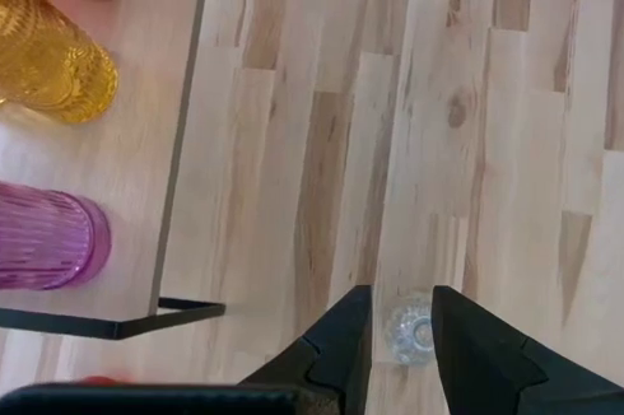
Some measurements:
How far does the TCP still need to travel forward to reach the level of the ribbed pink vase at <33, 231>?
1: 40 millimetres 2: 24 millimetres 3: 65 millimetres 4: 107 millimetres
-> 4
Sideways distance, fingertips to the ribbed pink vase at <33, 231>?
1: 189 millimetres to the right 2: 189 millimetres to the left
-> 2
